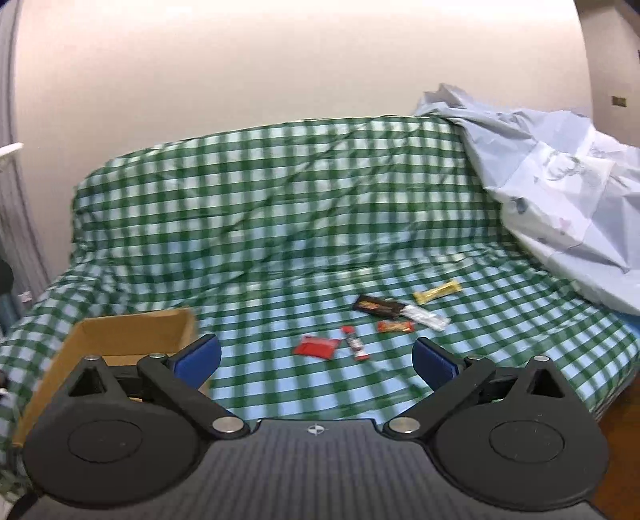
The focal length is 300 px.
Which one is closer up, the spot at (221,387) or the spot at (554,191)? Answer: spot at (221,387)
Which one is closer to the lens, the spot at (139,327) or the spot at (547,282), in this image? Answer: spot at (139,327)
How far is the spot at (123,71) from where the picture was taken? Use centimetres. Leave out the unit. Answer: 66.1
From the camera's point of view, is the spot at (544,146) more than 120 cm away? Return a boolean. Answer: False
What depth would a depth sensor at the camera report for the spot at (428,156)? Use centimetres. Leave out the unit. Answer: 81.3
